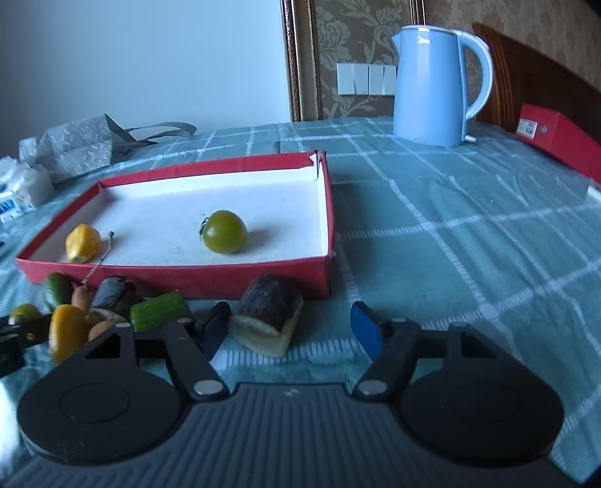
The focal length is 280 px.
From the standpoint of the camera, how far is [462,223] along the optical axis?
237 mm

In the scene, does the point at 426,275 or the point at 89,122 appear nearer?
the point at 426,275

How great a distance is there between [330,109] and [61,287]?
723mm

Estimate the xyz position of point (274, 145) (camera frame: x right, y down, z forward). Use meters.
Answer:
(-0.028, -0.164, 0.472)

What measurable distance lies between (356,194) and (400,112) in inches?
11.77

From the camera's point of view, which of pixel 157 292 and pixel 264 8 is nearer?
pixel 157 292

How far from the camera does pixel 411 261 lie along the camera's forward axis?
203 mm

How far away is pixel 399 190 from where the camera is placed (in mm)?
302

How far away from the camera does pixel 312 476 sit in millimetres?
33

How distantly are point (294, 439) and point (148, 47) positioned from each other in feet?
2.970

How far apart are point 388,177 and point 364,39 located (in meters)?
0.533

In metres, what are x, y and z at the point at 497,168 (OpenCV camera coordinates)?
(0.338, -0.115, 0.355)

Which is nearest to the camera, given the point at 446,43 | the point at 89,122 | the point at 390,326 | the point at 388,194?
the point at 390,326

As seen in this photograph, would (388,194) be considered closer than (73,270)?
No

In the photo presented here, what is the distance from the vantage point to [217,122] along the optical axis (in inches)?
29.40

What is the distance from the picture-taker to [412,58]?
1.317 ft

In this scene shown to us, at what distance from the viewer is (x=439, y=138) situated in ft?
1.452

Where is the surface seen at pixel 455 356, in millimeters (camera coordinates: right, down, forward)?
(46, 32, 63)

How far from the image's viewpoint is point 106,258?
0.759 feet

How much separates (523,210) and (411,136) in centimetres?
27.7

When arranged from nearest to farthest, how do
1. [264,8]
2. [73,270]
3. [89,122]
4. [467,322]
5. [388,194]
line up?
[467,322], [73,270], [388,194], [89,122], [264,8]

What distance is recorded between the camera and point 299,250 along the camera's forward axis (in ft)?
0.728

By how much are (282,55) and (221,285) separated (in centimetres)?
71.9
